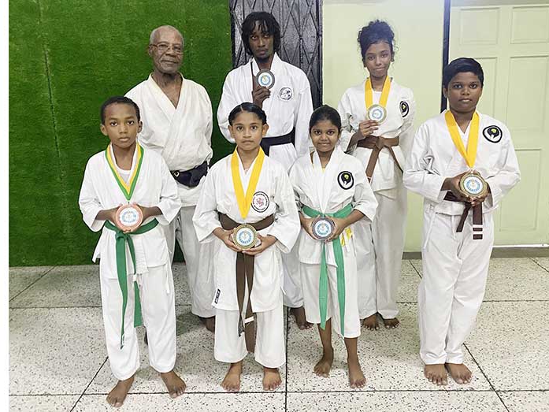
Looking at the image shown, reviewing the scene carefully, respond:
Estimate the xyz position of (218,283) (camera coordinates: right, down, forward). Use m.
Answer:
(-0.27, 0.37, 2.30)

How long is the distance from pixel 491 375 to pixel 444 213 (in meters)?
0.86

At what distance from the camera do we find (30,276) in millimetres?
4045

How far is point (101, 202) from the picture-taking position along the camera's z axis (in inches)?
87.2

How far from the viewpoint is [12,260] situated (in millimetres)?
4251

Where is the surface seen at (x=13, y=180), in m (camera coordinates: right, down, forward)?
(-2.20, -0.22, 4.12)

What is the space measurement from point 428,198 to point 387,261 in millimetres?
702

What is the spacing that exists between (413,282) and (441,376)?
1344mm

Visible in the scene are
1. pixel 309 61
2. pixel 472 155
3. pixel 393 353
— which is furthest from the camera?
pixel 309 61

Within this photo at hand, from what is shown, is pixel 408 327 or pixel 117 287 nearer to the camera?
pixel 117 287

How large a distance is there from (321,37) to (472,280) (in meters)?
2.24

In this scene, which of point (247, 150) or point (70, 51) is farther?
point (70, 51)

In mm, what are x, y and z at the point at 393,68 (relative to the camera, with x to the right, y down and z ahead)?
(972, -1126, 3912)

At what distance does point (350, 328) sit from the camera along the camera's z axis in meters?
2.33

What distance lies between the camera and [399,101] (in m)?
2.72

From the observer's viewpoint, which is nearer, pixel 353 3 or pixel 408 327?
pixel 408 327

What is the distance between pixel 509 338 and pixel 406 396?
91 cm

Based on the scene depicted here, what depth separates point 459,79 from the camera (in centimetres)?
216

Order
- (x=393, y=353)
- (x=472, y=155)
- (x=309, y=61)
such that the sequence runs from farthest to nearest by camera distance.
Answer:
(x=309, y=61), (x=393, y=353), (x=472, y=155)

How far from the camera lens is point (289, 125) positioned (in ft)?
9.49

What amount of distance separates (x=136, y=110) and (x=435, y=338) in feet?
5.92

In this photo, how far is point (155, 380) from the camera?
96.4 inches

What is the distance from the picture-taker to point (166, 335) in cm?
234
